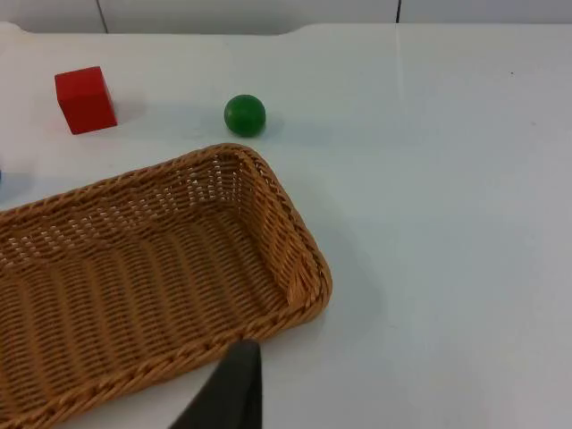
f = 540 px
[request] Estimate how far from the lens the basket seen at column 295, row 232 is. Report lengths in millimetres. Tell me briefly.
[reply] In camera coordinates, the basket seen at column 295, row 232 has a depth of 420 millimetres.
[request] Checking: how far is the ball seen at column 243, row 115 from my camera right now? Report lengths in millimetres. Tell me briefly.
[reply] Looking through the camera, the ball seen at column 243, row 115 is about 572 millimetres away.
[request] Measured from the camera, is the point at column 66, row 349 farther than the point at column 414, row 160?
[reply] Nope
